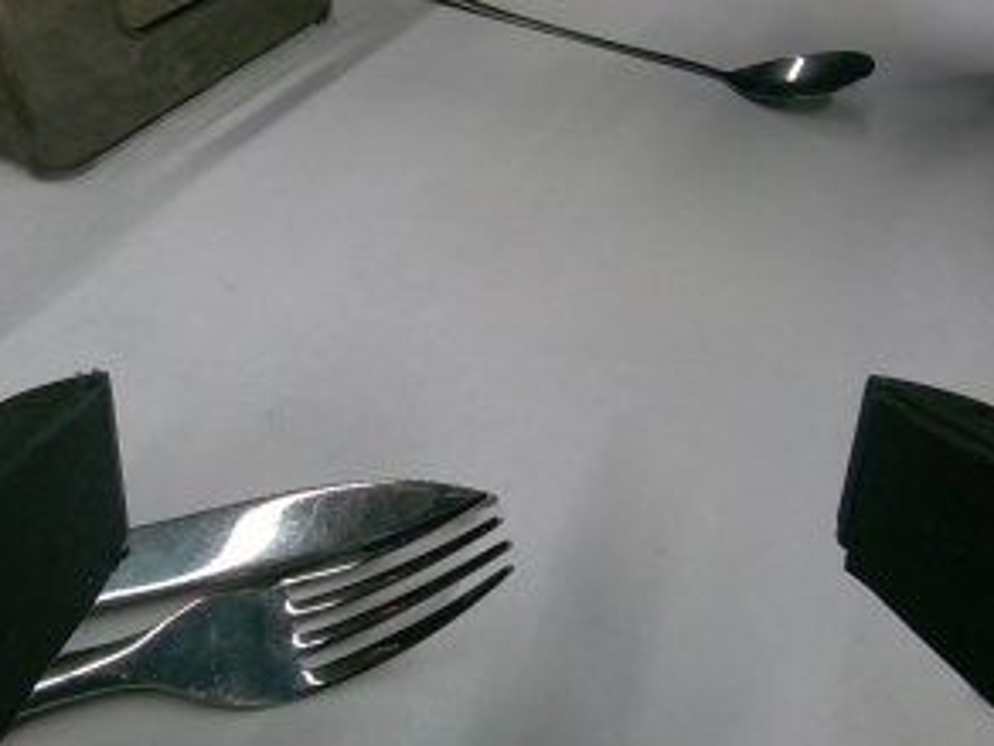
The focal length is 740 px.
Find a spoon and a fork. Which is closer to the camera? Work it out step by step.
Spoon: pixel (798, 80), depth ≈ 28.3 cm
Fork: pixel (222, 655), depth ≈ 13.1 cm
Depths: 13.1 < 28.3
Answer: fork
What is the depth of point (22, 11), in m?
0.187
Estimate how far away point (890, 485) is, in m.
0.078
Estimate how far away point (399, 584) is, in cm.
14.5
